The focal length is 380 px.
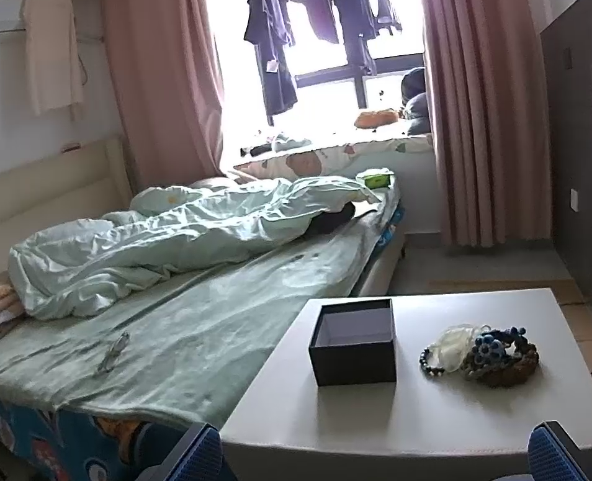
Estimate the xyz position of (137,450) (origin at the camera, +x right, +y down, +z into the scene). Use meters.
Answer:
(-0.246, 0.283, 0.461)

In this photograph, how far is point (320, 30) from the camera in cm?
229.2

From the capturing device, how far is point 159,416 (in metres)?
0.45

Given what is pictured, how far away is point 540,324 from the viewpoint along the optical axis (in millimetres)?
439

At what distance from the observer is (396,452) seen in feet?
1.00

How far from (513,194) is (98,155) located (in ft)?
8.57

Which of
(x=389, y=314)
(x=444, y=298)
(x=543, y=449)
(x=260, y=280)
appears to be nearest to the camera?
(x=543, y=449)

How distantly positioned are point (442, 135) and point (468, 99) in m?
0.22

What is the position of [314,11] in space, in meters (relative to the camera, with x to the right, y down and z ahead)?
(0.038, -1.554, 2.249)

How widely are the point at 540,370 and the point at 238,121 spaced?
2.79 meters

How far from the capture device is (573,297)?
119.4cm

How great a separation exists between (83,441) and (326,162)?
1.82 metres

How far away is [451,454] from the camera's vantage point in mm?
284

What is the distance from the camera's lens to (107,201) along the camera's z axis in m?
2.46

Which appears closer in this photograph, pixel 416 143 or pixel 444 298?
pixel 444 298

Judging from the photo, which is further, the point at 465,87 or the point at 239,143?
the point at 239,143

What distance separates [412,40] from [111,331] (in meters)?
2.69

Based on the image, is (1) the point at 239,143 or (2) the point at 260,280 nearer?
(2) the point at 260,280

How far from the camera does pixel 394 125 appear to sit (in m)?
2.43

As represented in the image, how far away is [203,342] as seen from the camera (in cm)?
62.7

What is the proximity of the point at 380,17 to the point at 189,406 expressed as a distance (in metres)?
2.34

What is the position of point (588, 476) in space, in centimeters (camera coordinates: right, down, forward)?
(6.6, 5.2, 5.6)

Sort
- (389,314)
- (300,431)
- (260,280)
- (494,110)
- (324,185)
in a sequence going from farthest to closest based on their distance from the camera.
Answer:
(494,110)
(324,185)
(260,280)
(389,314)
(300,431)
